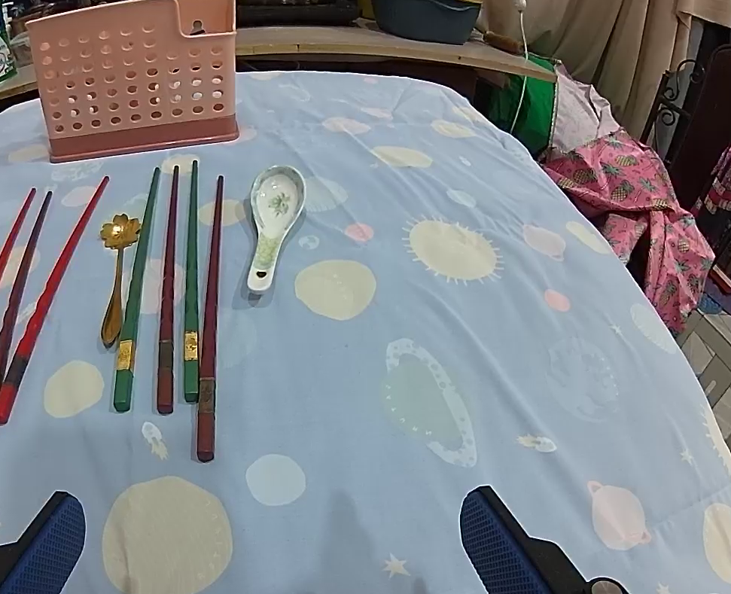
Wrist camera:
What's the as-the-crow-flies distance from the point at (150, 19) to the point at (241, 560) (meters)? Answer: around 0.393 m
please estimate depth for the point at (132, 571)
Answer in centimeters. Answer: around 13.3 cm
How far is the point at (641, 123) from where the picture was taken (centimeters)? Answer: around 107.8 cm
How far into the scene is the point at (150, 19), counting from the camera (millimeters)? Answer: around 311 mm
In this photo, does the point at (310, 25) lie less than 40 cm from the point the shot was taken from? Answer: no
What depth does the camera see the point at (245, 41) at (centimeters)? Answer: around 69.3 cm
